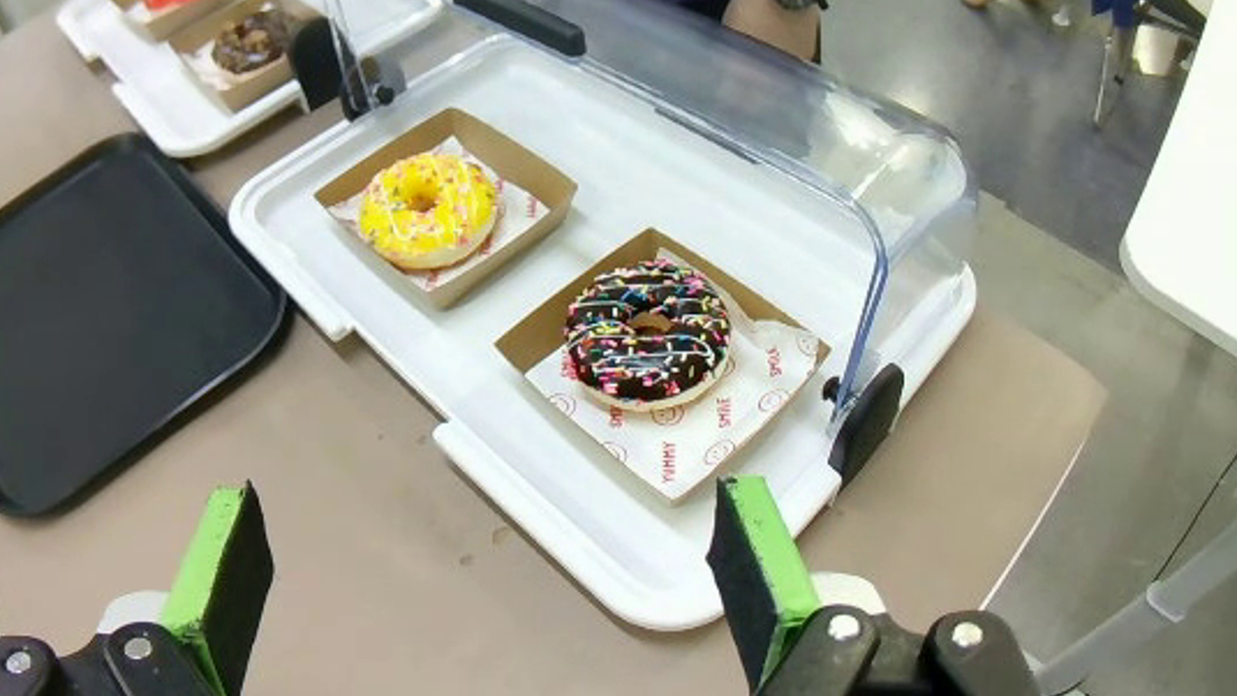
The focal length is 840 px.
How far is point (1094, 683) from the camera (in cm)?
93.2
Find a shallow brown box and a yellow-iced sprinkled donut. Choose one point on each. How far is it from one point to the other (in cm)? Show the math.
Shallow brown box: pixel (523, 167), depth: about 58.9 cm
Yellow-iced sprinkled donut: pixel (431, 206), depth: about 56.7 cm
Difference in the image plane: about 6.9 cm
Depth difference = 58.9 - 56.7 = 2.2 cm
Distance = sqrt(difference in the image plane^2 + depth difference^2) = sqrt(6.9^2 + 2.2^2) = 7.2 cm
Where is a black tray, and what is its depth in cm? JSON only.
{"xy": [95, 311], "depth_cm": 57.0}
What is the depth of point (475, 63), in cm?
70.2
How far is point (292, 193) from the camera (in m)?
0.613
